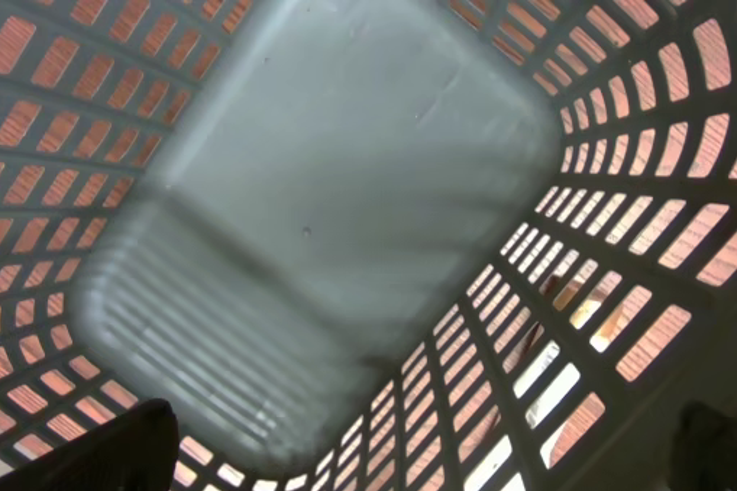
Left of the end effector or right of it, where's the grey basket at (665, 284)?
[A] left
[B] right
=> [B]
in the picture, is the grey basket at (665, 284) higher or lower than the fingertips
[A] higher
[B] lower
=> [A]
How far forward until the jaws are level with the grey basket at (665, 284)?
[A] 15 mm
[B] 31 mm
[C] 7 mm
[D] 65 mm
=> [D]
